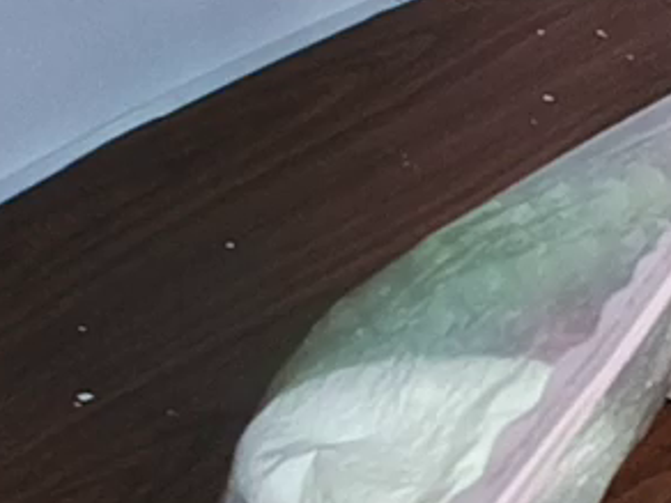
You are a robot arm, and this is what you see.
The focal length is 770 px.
What distance separates pixel (162, 476) from the camera in centimeters? Answer: Close to 41.5 cm.
Need to know how much deeper pixel (288, 155) is than pixel (26, 442). Use centimeters. Answer: Roughly 13.0 cm.
the depth at pixel (322, 106) in centimeters? Answer: 58.3 cm.
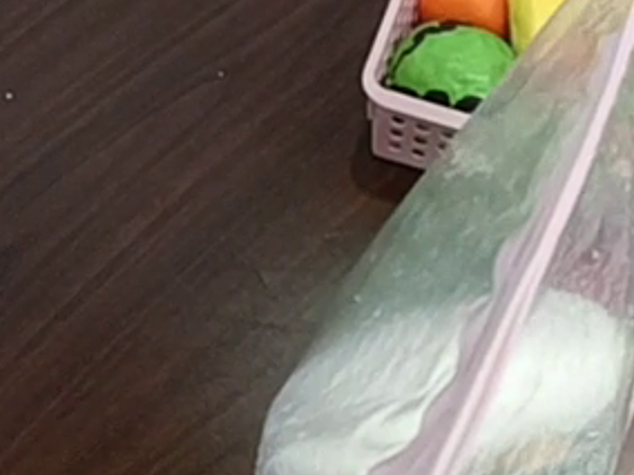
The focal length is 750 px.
What distance separates pixel (7, 204) from the camera in centimeters? Answer: Close to 46.3 cm.
the depth at pixel (70, 469) in centimeters? Answer: 39.5 cm.
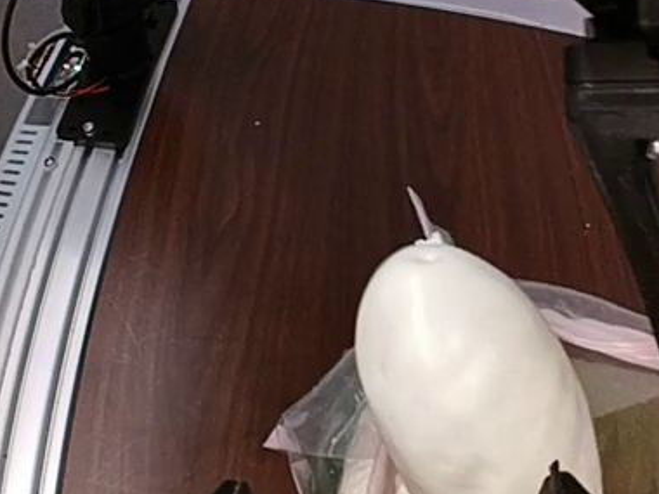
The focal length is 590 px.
What distance separates pixel (398, 87) from the camera in centimeters? Answer: Close to 56.0 cm.
the depth at pixel (567, 149) in centimeters? Answer: 54.5 cm.
